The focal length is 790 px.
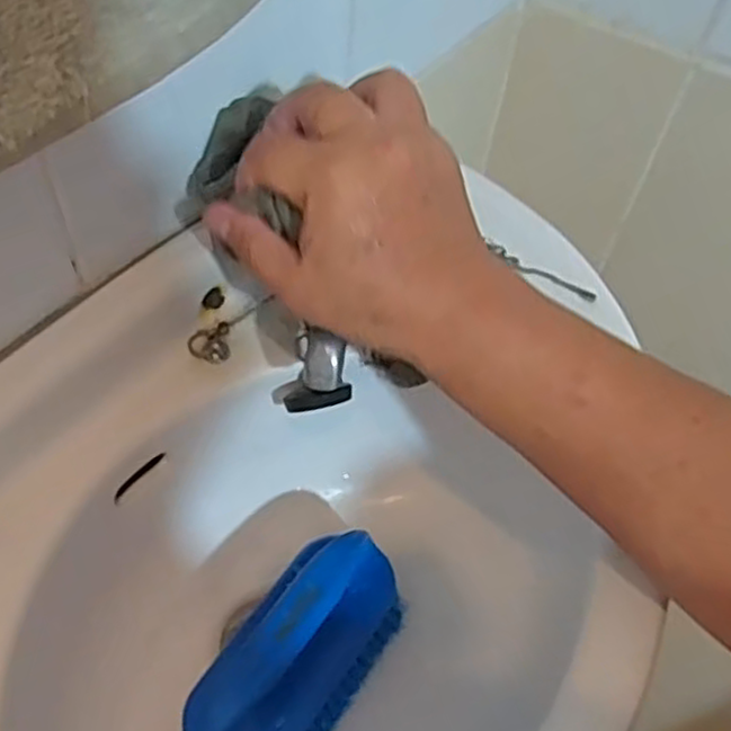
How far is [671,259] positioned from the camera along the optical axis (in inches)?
26.16

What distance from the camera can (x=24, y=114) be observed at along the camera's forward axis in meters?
0.241

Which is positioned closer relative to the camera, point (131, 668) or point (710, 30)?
point (131, 668)

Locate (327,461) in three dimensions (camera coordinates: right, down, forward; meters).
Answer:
(-0.025, 0.059, 0.479)

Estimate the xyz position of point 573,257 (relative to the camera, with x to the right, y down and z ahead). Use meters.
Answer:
(0.107, -0.055, 0.457)

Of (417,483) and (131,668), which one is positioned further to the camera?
(417,483)

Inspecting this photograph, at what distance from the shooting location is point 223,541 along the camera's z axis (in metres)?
0.453

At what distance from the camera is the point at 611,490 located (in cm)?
32.0

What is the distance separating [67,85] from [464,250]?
0.170m

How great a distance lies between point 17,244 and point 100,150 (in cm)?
6.0

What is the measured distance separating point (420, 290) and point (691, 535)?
0.442 ft

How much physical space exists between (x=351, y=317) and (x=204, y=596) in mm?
206

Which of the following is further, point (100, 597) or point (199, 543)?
point (199, 543)

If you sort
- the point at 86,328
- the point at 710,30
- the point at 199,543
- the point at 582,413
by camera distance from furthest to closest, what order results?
1. the point at 710,30
2. the point at 199,543
3. the point at 86,328
4. the point at 582,413

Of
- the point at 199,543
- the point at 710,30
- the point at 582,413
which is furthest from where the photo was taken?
the point at 710,30

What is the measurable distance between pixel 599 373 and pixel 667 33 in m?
0.336

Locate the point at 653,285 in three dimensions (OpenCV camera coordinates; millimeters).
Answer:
(221, -58, 681)

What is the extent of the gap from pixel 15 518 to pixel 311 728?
0.180 meters

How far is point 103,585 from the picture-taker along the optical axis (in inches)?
15.64

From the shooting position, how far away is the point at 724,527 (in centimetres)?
30.1

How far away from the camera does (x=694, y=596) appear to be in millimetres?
317

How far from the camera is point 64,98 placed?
250mm

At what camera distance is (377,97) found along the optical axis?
1.153 feet
